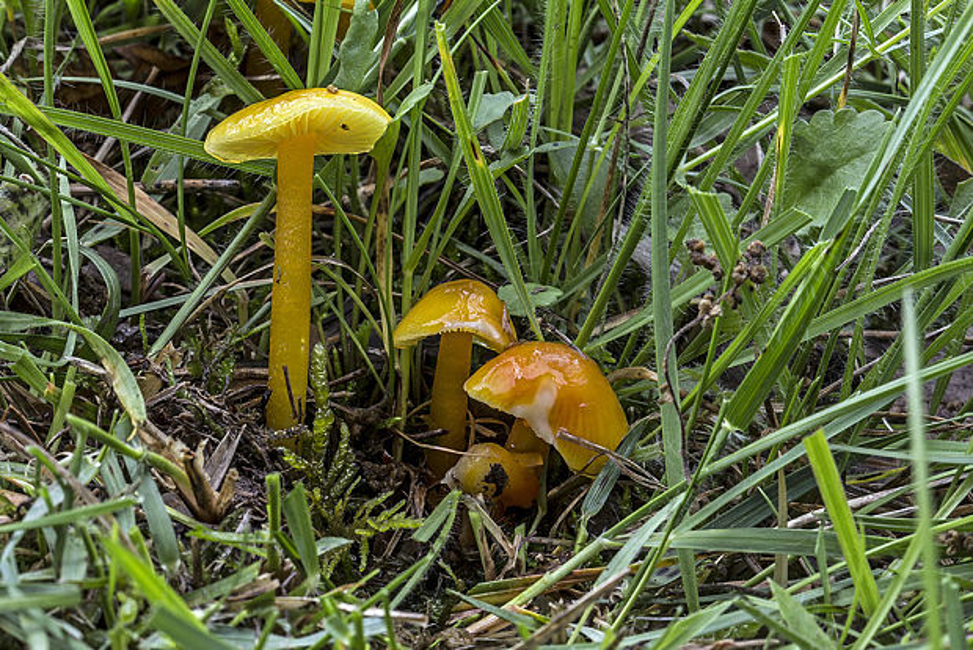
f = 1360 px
- Please report the distance between the lens and the mushroom stem @ [289, 286]. I need it in m. Digits only.
= 0.279
- Find the distance between the small orange mushroom @ [455, 350] and the camera. I need it in m. Digits only.
= 0.291
- The yellow mushroom cap @ [300, 121] is it farther from camera than point [342, 369]?
= no
- Checking: how far is point [529, 358] from my camera right now (m)? Digits only.
= 0.274
- Where along the depth axis is the yellow mushroom @ [291, 261], counting from the camera (m)? Digits only.
= 0.277
